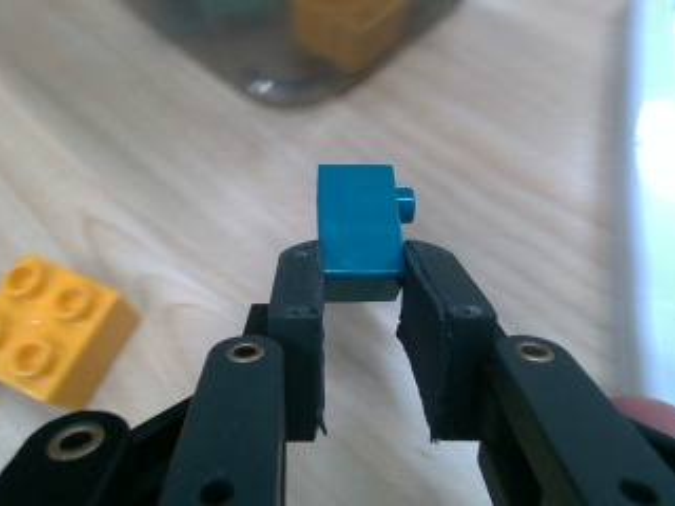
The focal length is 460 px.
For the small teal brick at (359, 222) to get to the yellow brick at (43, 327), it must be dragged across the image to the left.
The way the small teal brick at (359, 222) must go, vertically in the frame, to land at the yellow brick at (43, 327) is down.
